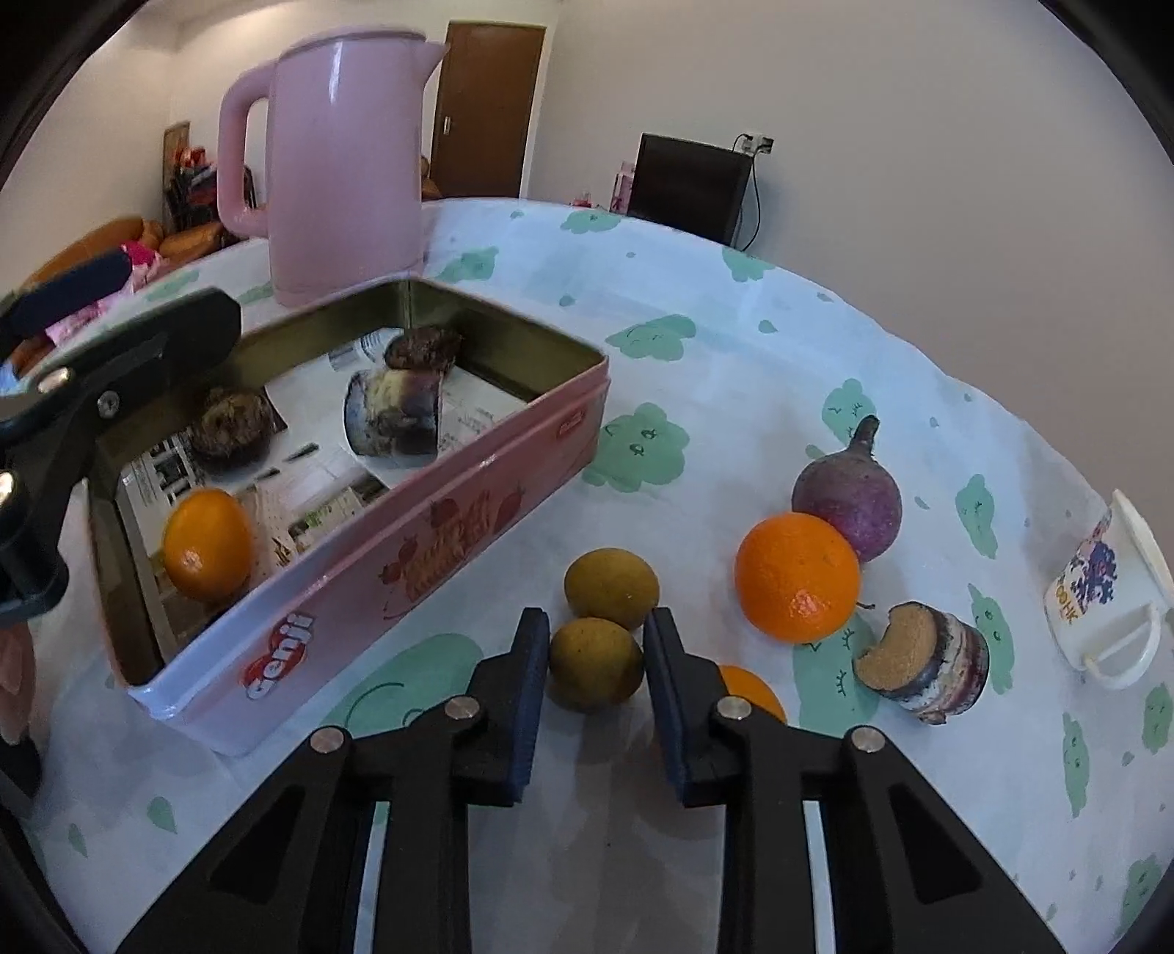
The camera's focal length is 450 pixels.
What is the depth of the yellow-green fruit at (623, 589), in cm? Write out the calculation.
True span ≈ 3.0 cm
Endpoints: (566, 573), (659, 599)
Span in the image = √((659 − 566)² + (599 − 573)²) = 97 px
Depth = focal length × true span / span in the image = 450 × 3.0 / 97 = 13.9 cm
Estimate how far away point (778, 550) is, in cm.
13.9
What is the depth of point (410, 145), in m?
0.24
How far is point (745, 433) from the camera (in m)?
0.23
